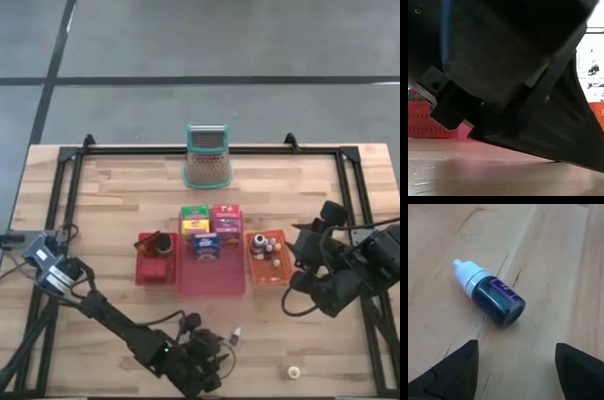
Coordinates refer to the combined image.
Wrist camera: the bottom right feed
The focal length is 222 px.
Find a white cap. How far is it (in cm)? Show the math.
Pixel: (471, 275)
Opposite edges: (458, 282), (475, 264)
Span in pixels = √((475 − 458)² + (282 − 264)²) = 25 px
Real span ≈ 1.4 cm
Distance = focal length × real span / span in pixels = 222 × 1.4 / 25 = 12.4 cm
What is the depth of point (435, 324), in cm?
12.1
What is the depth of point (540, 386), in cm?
11.2
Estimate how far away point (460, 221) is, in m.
0.169
